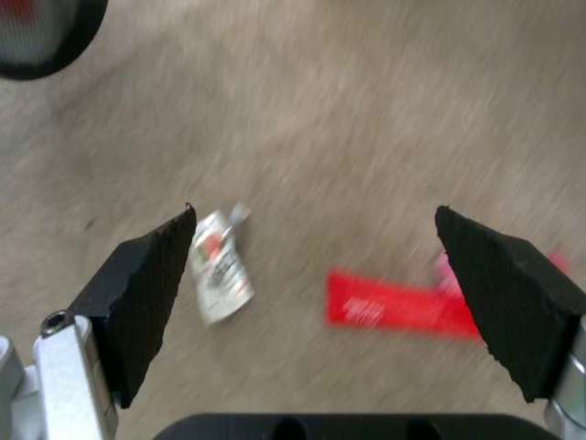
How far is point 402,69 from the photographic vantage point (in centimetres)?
36.8

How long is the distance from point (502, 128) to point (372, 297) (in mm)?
224

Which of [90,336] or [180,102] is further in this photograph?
[180,102]

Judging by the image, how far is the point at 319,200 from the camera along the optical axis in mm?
314

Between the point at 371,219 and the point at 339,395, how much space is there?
5.20 inches

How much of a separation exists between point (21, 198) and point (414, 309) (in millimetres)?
430

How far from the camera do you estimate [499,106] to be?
345 millimetres

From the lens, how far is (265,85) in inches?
14.46

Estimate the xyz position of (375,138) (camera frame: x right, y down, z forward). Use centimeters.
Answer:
(9.5, -6.9, 33.6)

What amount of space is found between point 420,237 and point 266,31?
28.2 centimetres

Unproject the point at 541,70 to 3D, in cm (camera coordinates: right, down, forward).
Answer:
(31.0, -13.8, 36.0)

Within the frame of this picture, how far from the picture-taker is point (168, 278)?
10.1 cm

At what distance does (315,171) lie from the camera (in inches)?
12.83

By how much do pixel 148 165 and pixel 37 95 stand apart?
0.186 m

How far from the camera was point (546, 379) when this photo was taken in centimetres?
7.4

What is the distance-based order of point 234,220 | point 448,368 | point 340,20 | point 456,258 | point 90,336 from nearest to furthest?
point 90,336 < point 456,258 < point 448,368 < point 234,220 < point 340,20

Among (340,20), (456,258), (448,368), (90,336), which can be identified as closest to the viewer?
(90,336)

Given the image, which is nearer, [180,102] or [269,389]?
[269,389]

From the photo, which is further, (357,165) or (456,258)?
(357,165)

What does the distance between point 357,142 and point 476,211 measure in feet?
0.447

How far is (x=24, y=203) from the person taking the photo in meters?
0.329

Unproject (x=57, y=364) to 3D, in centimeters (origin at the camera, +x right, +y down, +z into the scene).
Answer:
(-5.1, 2.4, 6.3)

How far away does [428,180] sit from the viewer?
0.317 m
